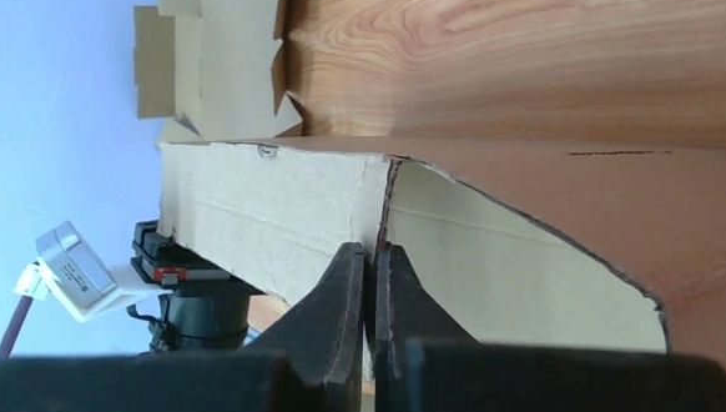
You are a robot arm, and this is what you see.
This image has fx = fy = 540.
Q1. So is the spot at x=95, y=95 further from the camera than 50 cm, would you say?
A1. Yes.

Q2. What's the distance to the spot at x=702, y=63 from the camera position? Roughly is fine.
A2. 24 cm.

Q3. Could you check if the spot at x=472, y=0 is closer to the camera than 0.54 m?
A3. Yes.

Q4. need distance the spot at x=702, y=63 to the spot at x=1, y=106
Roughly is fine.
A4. 82 cm.

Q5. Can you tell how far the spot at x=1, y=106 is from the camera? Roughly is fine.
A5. 73 cm.

